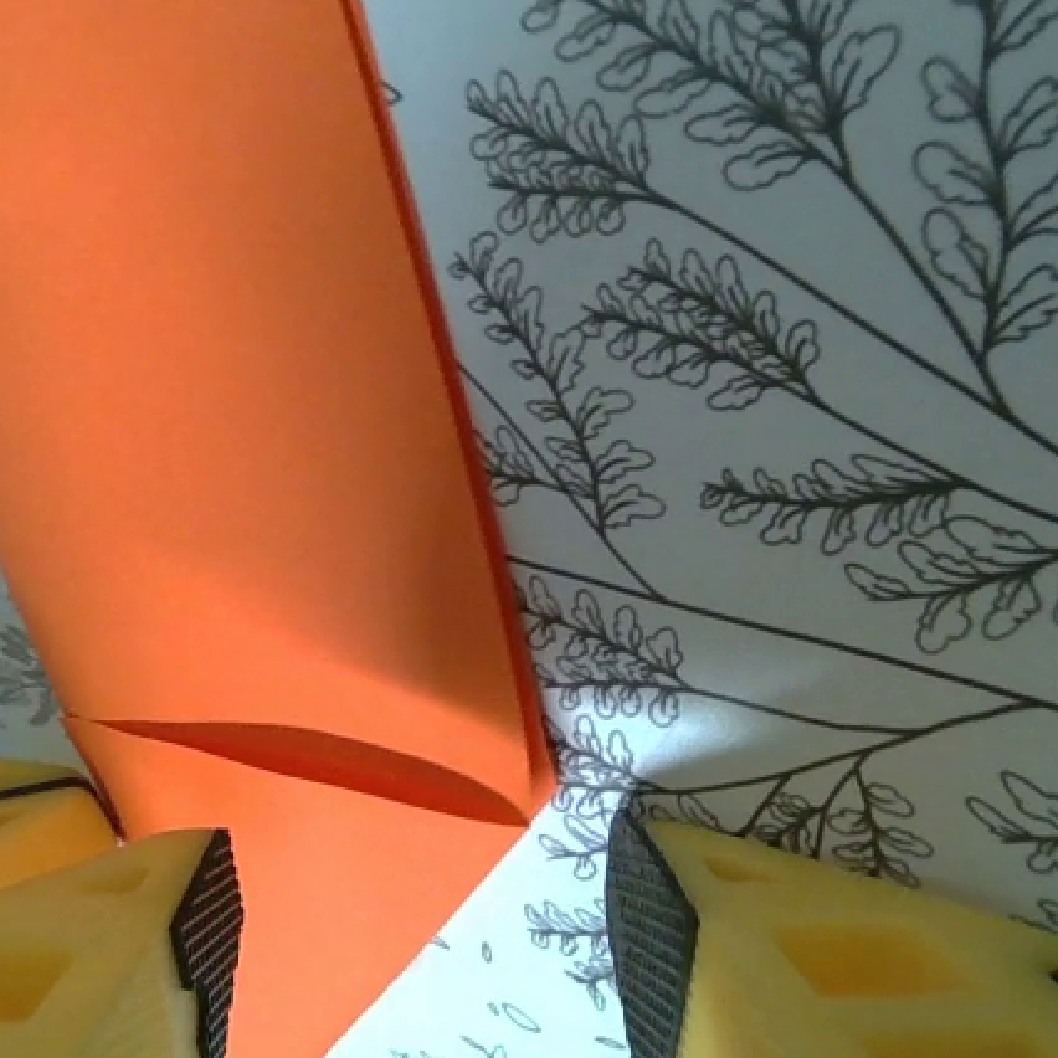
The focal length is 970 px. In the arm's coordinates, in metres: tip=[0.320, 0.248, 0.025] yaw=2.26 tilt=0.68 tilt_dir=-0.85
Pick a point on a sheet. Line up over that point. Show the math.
Sheet: pixel (185, 401)
Going straight down, the gripper lands at: (494, 799)
Gap right in the picture ≈ -0.040 m
Gap up in the picture ≈ 0.036 m
Picture right, in the arm's axes = (cos(yaw), sin(yaw)) = (cos(2.26), sin(2.26)) = (-0.636, 0.772)
Picture up, in the arm's axes = (-sin(yaw), cos(yaw)) = (-0.772, -0.636)
Move = gap right * picture right + gap up * picture up = -0.040 * (-0.636, 0.772) + 0.036 * (-0.772, -0.636) = (-0.002, -0.054) m
Target = tip + move = (0.320, 0.248) + (-0.002, -0.054) = (0.318, 0.194) m
Distance to move = sqrt((-0.002)^2 + (-0.054)^2) = 0.054 m
Already lined up (within 0.02 m)? 0.054 >= 0.02, so no
